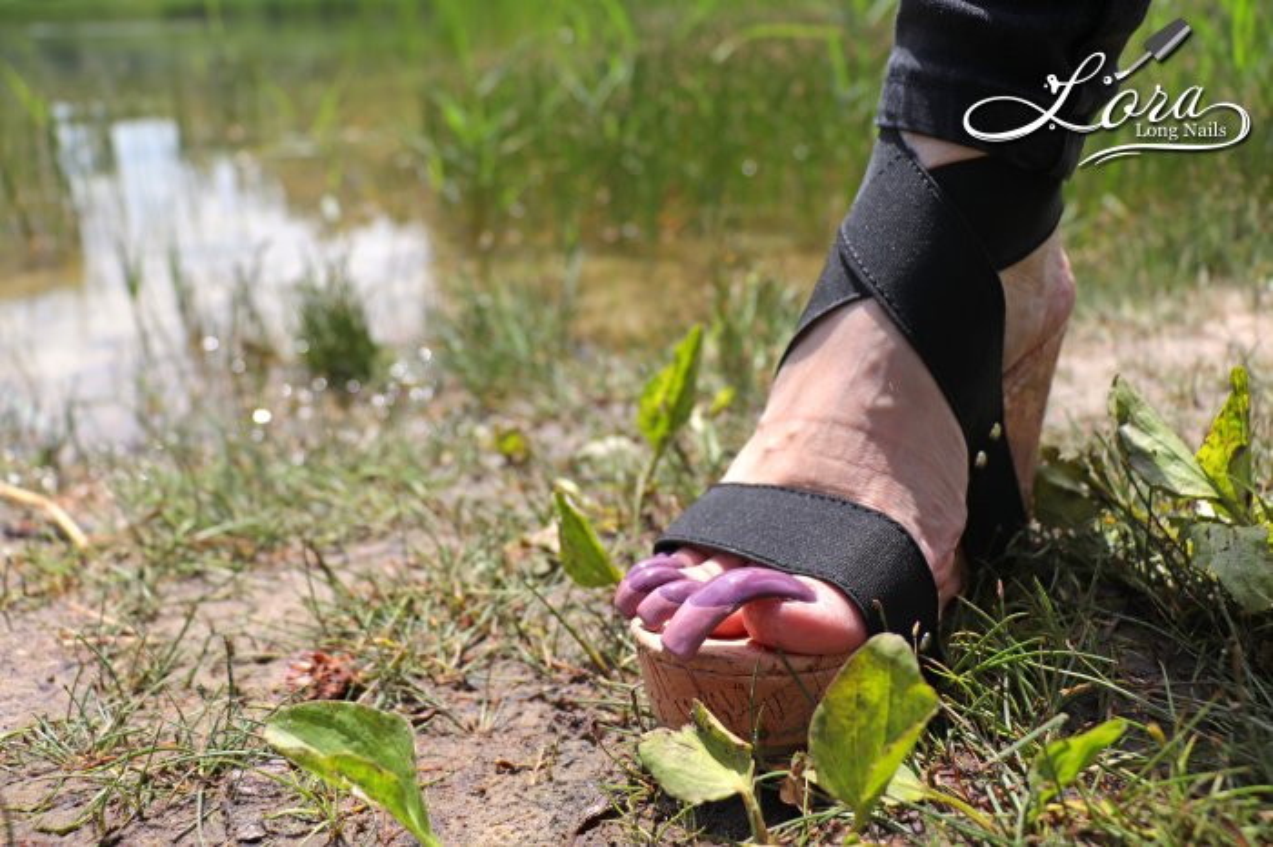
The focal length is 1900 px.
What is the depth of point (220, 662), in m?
0.88
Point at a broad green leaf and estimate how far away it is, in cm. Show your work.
Location: (870, 722)
Edges: (842, 800), (901, 637)
Span in the image = sqrt((901 - 842)^2 + (800 - 637)^2) = 173 px
Real span: about 6.2 cm
Distance from the camera = focal length * real span / span in the image = 1900 * 6.2 / 173 = 68.1 cm
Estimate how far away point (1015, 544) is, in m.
0.87
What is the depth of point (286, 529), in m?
1.05
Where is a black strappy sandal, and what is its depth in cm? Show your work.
Location: (953, 351)
Edges: (833, 584), (982, 159)
Span in the image = sqrt((982 - 833)^2 + (584 - 159)^2) = 450 px
Real span: about 19.5 cm
Distance from the camera = focal length * real span / span in the image = 1900 * 19.5 / 450 = 82.3 cm
